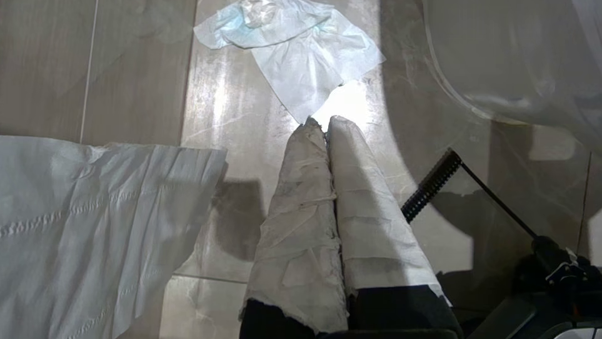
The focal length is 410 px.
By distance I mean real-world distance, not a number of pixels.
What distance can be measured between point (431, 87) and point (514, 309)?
0.33m

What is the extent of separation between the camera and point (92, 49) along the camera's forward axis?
12.86 inches

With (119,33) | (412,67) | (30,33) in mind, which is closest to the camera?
(30,33)

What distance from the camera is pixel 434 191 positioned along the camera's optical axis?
24.39 inches

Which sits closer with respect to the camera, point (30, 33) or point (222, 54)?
point (30, 33)

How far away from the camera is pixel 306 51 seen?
586mm

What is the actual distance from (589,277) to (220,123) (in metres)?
0.49

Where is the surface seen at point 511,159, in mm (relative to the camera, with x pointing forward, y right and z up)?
(624, 320, 16)

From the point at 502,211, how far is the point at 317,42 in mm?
379

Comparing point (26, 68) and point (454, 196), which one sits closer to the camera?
point (26, 68)

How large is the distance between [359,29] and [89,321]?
0.55 metres

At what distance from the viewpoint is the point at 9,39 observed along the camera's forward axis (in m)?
0.24

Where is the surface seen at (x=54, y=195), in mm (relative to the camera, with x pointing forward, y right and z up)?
(118, -74, -8)

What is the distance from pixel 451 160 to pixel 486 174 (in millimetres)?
58

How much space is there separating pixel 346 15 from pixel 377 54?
7.4cm

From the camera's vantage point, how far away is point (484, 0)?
45.2cm

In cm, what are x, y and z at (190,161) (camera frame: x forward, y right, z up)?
(25.7, -7.1, 0.5)

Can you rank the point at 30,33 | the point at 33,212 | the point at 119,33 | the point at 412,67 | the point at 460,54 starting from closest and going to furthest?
the point at 33,212, the point at 30,33, the point at 119,33, the point at 460,54, the point at 412,67

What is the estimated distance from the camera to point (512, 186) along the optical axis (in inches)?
24.64

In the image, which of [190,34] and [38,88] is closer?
[38,88]

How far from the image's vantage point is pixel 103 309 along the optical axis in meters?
0.17

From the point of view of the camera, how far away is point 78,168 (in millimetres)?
125

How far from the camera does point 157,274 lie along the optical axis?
24.9 centimetres
